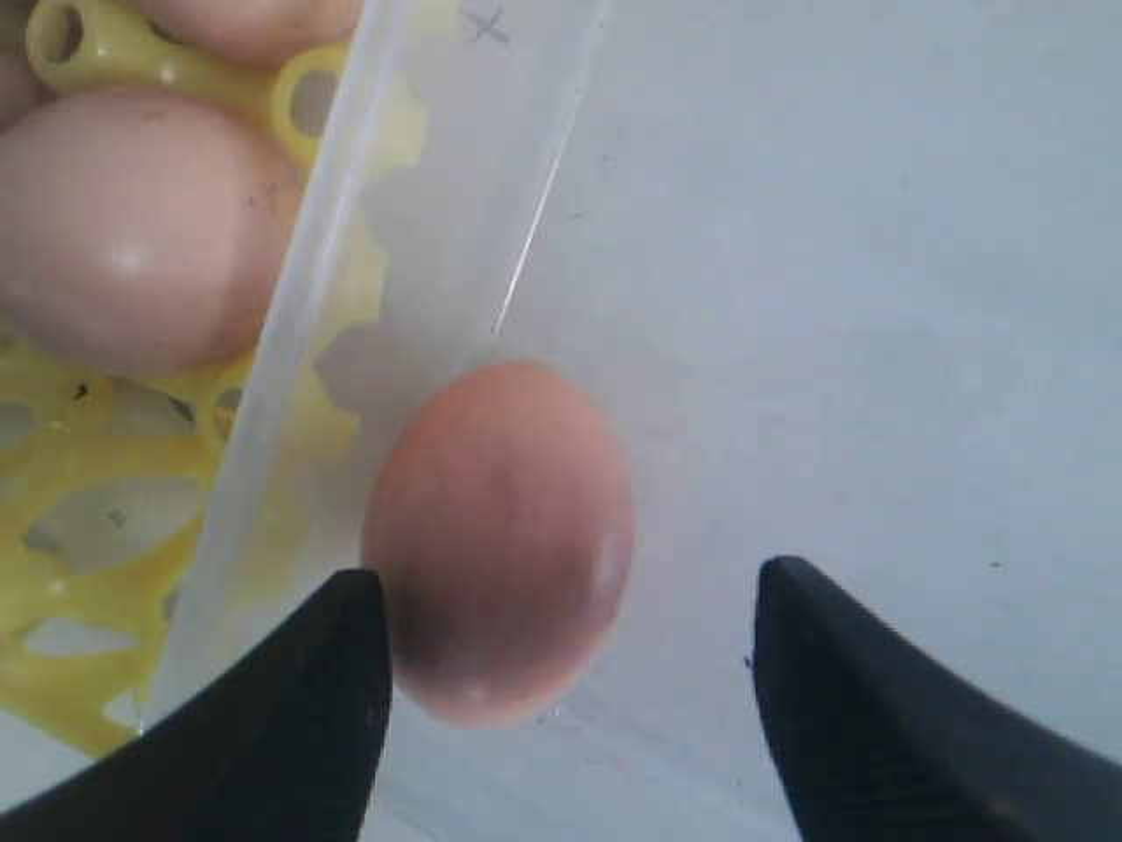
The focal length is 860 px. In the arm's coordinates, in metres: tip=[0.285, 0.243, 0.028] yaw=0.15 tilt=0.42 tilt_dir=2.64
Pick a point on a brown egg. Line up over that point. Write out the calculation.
Brown egg: pixel (242, 30)
Going straight down, the gripper lands at: (569, 629)
Offset right in the image ≈ -0.052 m
Offset up in the image ≈ 0.084 m
Image right, in the arm's axes = (cos(yaw), sin(yaw)) = (cos(0.15), sin(0.15)) = (0.989, 0.149)
Image up, in the arm's axes = (-sin(yaw), cos(yaw)) = (-0.149, 0.989)
Move = offset right × image right + offset up × image up = -0.052 × (0.989, 0.149) + 0.084 × (-0.149, 0.989) = (-0.064, 0.075) m
Goal = tip + move = (0.285, 0.243) + (-0.064, 0.075) = (0.221, 0.318) m
Distance to move = √((-0.064)² + 0.075²) = 0.099 m
Lined up already (within 0.02 m)? 0.099 ≥ 0.02, so no
